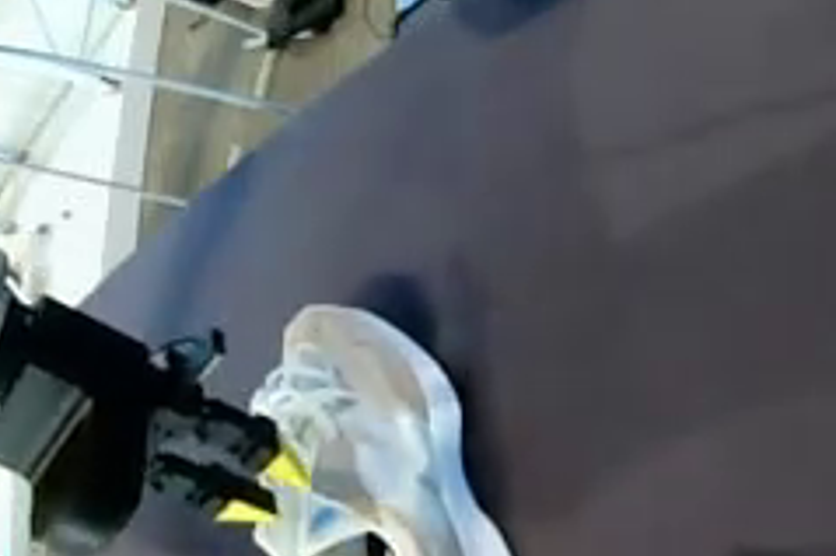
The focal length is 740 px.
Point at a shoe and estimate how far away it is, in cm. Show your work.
Pixel: (362, 438)
Endpoints: (256, 537), (459, 462)
Apparent span = √((459 − 256)² + (537 − 462)²) = 216 px
Real span ≈ 13.2 cm
Depth = focal length × real span ÷ apparent span = 740 × 13.2 ÷ 216 = 45.2 cm
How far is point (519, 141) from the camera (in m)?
0.47
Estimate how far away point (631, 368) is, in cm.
38.8
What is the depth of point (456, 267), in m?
0.50
